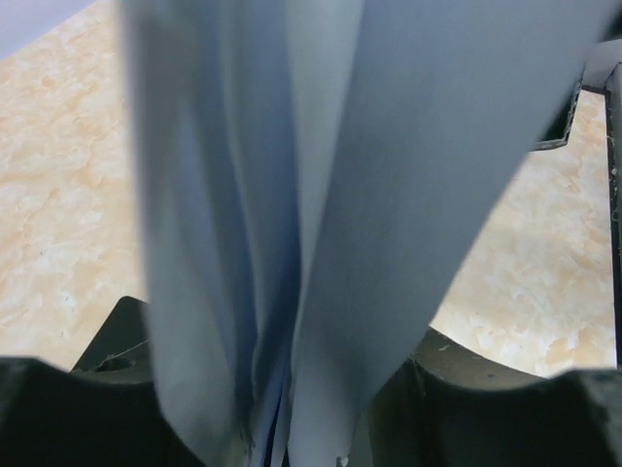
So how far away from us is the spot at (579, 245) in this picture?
38.7 centimetres

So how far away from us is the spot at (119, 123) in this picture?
44.8 centimetres

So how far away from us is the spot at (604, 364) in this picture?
32.1 centimetres

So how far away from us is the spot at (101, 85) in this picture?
48.5 centimetres

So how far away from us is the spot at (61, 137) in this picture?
42.9 centimetres

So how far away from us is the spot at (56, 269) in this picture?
33.8 centimetres

